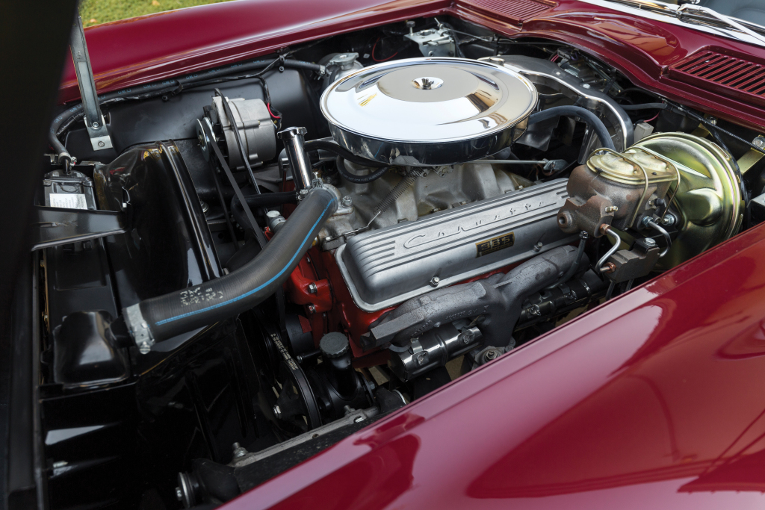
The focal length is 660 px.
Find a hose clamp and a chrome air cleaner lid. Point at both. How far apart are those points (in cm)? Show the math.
Hose clamp: pixel (138, 328), depth ≈ 86.0 cm
Chrome air cleaner lid: pixel (428, 109), depth ≈ 128.6 cm
Difference across the image ≈ 55.3 cm
Depth difference = 128.6 - 86.0 = 42.6 cm
Distance = √(difference across the image² + depth difference²) = √(55.3² + 42.6²) = 69.8 cm
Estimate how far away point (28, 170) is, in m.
0.63
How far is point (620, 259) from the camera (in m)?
1.20
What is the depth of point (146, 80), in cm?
161.6
